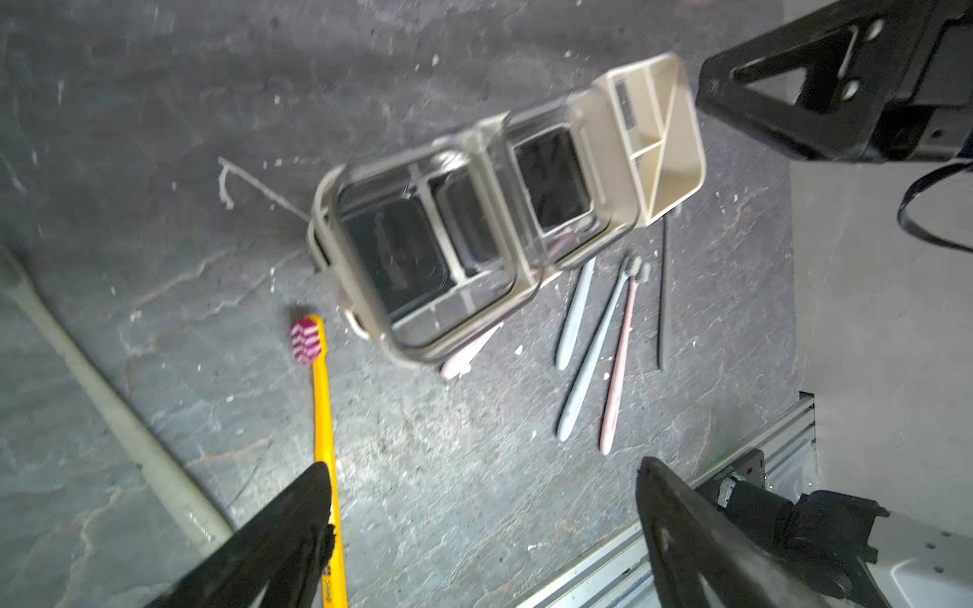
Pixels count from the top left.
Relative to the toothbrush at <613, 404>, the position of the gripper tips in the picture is lower.
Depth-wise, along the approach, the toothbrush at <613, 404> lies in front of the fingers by 0.193 meters.
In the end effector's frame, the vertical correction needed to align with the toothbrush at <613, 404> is 0.159 meters down.
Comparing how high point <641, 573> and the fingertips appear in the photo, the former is lower.
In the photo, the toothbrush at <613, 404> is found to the right of the gripper.
